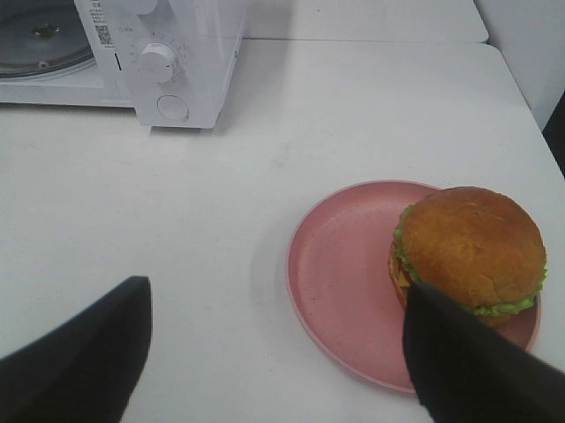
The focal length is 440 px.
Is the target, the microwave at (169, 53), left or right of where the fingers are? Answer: left
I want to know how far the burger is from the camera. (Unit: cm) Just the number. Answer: 29.1
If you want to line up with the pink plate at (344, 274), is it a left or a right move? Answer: right
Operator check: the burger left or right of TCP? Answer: right
